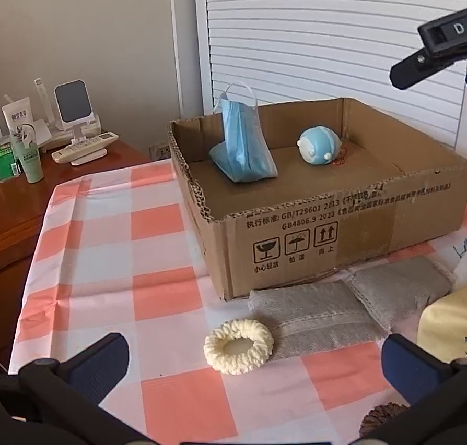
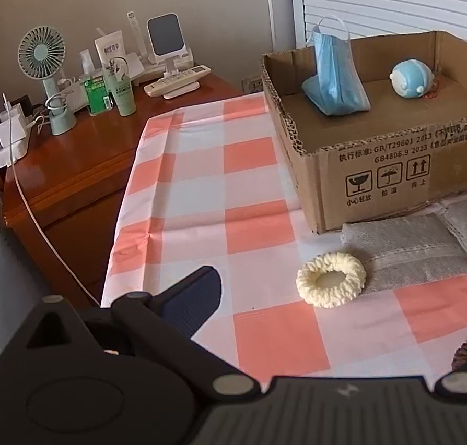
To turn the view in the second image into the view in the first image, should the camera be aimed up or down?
up
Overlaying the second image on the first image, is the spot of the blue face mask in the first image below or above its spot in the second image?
below
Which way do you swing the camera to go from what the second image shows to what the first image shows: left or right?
right
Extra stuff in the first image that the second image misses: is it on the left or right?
right
